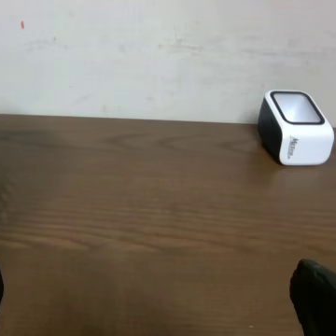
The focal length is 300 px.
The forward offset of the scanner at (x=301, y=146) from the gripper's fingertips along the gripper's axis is 35.6 cm.
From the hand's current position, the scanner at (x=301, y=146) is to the right.
